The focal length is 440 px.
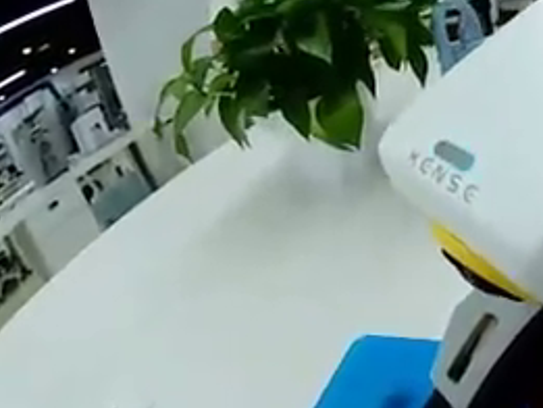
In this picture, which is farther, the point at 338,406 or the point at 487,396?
the point at 338,406

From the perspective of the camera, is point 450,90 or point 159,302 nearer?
point 450,90

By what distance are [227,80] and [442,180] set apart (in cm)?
52.9

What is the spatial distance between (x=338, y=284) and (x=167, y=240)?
1.261 ft

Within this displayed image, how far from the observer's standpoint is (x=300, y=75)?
1.674 ft

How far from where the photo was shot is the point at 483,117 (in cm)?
5.8

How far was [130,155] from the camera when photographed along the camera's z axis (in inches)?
147.35

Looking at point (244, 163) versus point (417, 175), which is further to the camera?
point (244, 163)

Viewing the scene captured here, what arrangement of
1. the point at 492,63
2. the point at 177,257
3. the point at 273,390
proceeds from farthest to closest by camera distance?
the point at 177,257, the point at 273,390, the point at 492,63

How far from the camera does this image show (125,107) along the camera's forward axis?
127.45 inches

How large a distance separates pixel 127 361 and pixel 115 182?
344.1cm

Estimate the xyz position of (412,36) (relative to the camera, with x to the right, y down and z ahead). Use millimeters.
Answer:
(171, -223, 522)

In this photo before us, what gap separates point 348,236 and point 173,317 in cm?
22.0

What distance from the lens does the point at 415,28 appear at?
0.514m

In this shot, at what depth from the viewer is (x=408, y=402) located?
0.808 ft

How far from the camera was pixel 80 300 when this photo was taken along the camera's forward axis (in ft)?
2.162

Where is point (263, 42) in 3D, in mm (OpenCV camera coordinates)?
(-20, -193, 509)

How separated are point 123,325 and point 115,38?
299.4 centimetres

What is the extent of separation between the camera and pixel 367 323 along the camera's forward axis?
0.337 m

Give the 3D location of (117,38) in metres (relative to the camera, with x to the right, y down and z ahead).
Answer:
(-1.219, -1.192, 2.965)

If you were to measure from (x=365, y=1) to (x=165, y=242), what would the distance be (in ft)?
1.531

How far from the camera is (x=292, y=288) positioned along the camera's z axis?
43.0 cm

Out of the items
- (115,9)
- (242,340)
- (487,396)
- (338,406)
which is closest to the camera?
(487,396)
